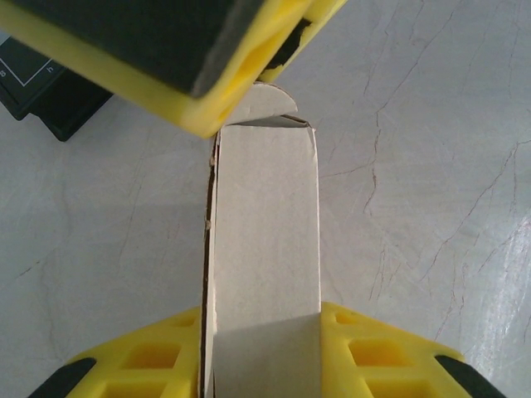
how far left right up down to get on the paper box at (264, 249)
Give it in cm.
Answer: 0.0 centimetres right, 2.6 centimetres up
